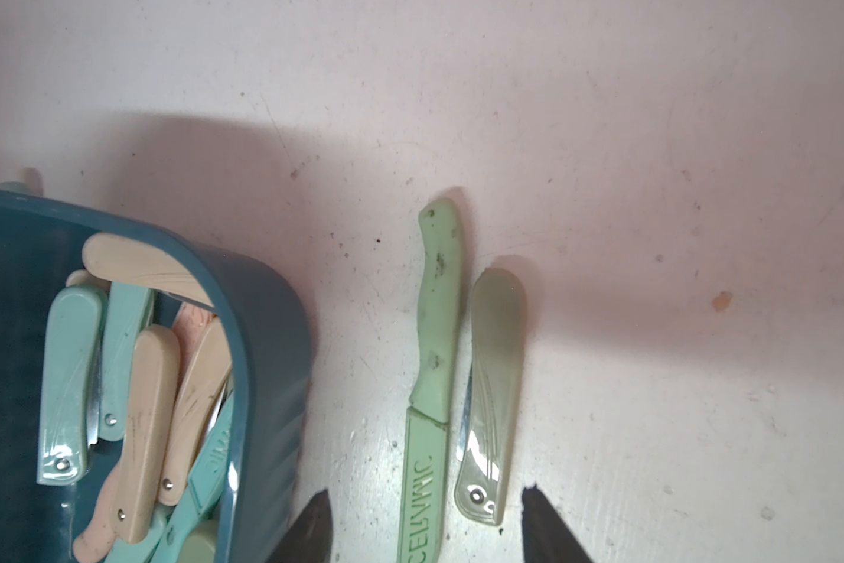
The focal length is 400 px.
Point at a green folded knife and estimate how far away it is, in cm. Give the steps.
Location: (490, 386)
Edges: (469, 394), (519, 398)
Size in pixels = sqrt((519 - 469)^2 + (398 - 394)^2) = 50 px
Actual size: about 2.1 cm
Distance = focal length * actual size / size in pixels = 400 * 2.1 / 50 = 16.8 cm
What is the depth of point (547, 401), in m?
0.168
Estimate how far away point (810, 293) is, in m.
0.147
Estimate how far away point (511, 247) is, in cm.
16.9
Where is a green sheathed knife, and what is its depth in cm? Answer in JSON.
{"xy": [439, 312], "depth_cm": 16.7}
